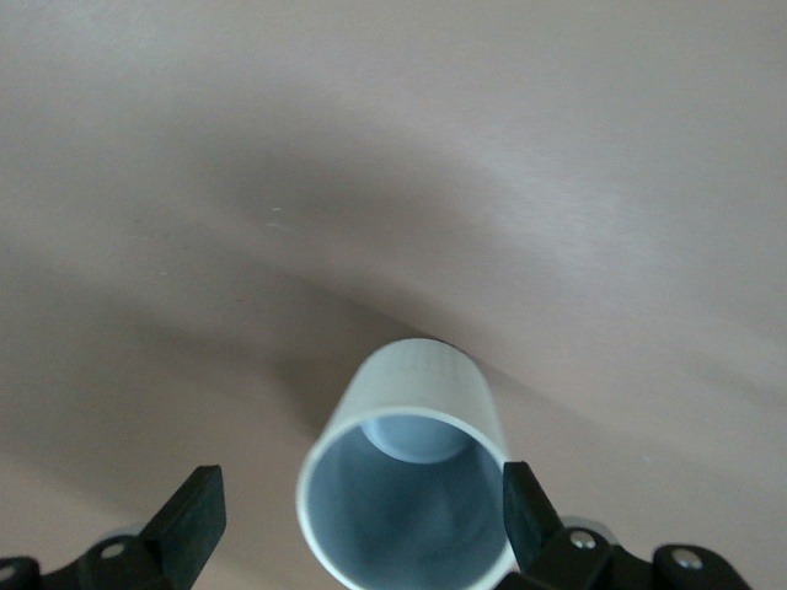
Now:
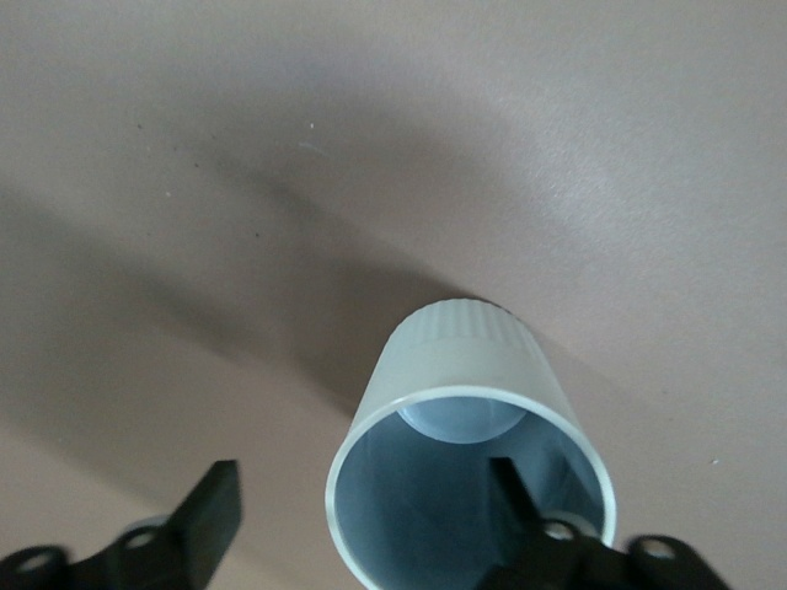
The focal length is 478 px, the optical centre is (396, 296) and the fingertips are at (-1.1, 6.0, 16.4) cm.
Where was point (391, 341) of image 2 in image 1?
[360, 368]
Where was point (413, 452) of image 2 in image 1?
[376, 467]
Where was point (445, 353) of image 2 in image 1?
[403, 380]
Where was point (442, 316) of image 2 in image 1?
[400, 352]
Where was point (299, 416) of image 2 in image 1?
[278, 444]
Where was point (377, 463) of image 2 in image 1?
[345, 473]
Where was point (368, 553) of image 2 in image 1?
[340, 552]
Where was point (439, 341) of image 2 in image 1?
[399, 370]
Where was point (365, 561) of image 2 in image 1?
[338, 559]
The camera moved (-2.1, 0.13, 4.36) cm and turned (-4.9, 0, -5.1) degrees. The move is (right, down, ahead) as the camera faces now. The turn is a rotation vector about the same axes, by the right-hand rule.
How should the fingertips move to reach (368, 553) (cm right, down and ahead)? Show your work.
Same point in image 1: (340, 552)
Lens distortion: small
Corrected for the turn = (340, 552) rotated by (4.9, 0, 5.1) degrees = (322, 496)
Disparity in y = 496 - 553 = -57 px
Pixels from centre = 496 - 296 = 200 px
Depth = (focal length * move down - pixels from centre * move ahead) / disparity = (478 * 0.13 - 200 * 4.36) / (-57) = (62.14 - 872) / (-57) = -809.86 / (-57) = 14.2 cm
Right of the camera = (x - centre x) * depth / focal length = (368 - 396) * 14.2 / 478 = -0.8 cm
Down from the camera = (y - centre y) * depth / focal length = (553 - 296) * 14.2 / 478 = 7.6 cm
From the fingertips = (right, down, depth) - fingertips = (-0.8, 7.6, 14.2) - (-1.1, 6.0, 16.4) = (0.3, 1.6, -2.2) cm
Would closing now pinch that exact spot? maybe
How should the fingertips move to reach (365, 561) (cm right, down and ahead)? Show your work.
Same point in image 1: (338, 559)
Lens distortion: small
Corrected for the turn = (338, 559) rotated by (4.9, 0, 5.1) degrees = (320, 502)
Disparity in y = 502 - 561 = -59 px
Pixels from centre = 502 - 296 = 206 px
Depth = (focal length * move down - pixels from centre * move ahead) / disparity = (478 * 0.13 - 206 * 4.36) / (-59) = (62.14 - 898.16) / (-59) = -836.02 / (-59) = 14.2 cm
Right of the camera = (x - centre x) * depth / focal length = (365 - 396) * 14.2 / 478 = -0.9 cm
Down from the camera = (y - centre y) * depth / focal length = (561 - 296) * 14.2 / 478 = 7.9 cm
From the fingertips = (right, down, depth) - fingertips = (-0.9, 7.9, 14.2) - (-1.1, 6.0, 16.4) = (0.2, 1.9, -2.2) cm
Would closing now pinch that exact spot? maybe
